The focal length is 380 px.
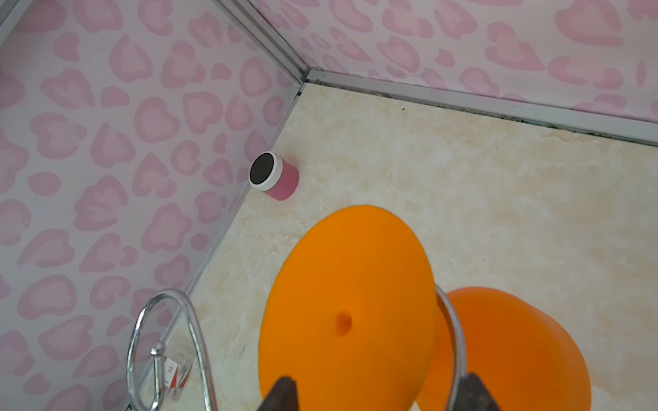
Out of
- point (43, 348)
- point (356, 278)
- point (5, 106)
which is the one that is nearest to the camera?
point (356, 278)

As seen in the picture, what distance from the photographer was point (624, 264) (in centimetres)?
34.7

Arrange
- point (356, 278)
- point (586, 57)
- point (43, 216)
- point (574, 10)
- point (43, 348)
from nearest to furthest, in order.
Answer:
point (356, 278) < point (574, 10) < point (586, 57) < point (43, 216) < point (43, 348)

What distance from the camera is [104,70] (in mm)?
601

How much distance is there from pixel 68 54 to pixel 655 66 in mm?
716

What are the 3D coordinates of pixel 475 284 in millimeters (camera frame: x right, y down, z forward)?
(169, 84, 427)

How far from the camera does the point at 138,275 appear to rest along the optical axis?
73.6cm

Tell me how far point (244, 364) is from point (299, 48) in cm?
52.1

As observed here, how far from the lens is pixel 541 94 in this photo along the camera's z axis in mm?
449

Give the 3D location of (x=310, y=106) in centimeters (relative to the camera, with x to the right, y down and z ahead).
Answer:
(-3.1, -17.5, 71.7)

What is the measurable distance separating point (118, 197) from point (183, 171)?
0.11 metres

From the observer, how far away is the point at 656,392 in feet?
1.01

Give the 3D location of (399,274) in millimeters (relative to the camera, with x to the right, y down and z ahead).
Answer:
(23, 20, 118)

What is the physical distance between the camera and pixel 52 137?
0.59m

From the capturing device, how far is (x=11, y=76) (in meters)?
0.54

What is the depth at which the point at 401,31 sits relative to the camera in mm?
499

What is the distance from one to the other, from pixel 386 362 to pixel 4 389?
30.38 inches

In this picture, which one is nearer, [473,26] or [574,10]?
[574,10]

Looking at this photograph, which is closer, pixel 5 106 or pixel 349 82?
pixel 5 106

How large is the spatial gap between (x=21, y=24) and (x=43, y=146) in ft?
0.50

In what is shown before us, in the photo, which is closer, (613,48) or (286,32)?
(613,48)

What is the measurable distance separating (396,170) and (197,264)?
46.7 centimetres

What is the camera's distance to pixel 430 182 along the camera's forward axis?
0.51m
